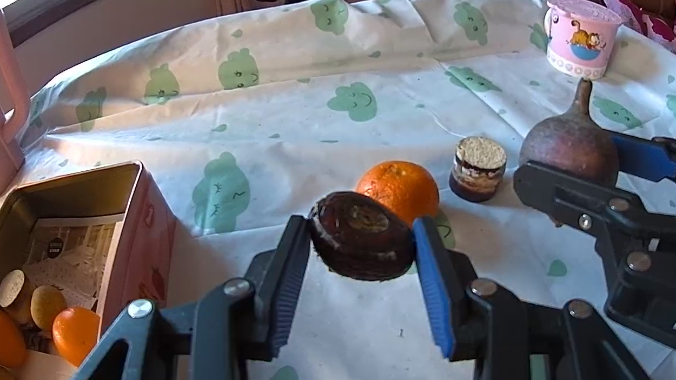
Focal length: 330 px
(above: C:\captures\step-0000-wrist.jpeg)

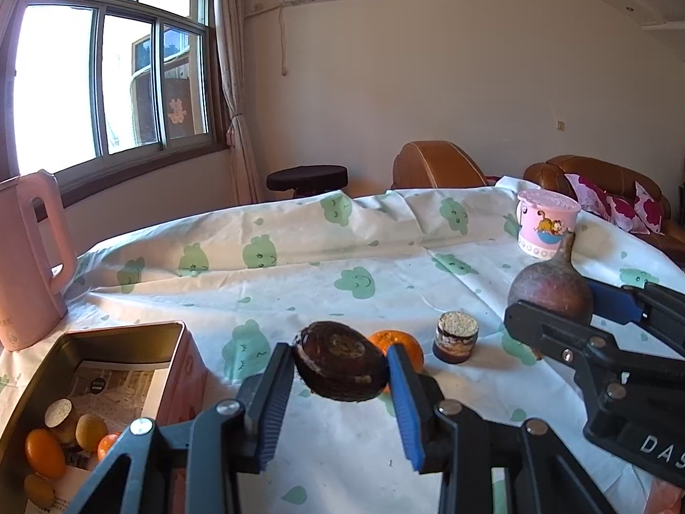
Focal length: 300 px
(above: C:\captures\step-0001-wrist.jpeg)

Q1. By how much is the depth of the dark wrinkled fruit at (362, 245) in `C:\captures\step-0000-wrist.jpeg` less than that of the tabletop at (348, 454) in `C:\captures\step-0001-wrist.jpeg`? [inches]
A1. 1.8 in

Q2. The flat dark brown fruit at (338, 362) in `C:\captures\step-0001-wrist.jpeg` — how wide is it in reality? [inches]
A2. 1.6 in

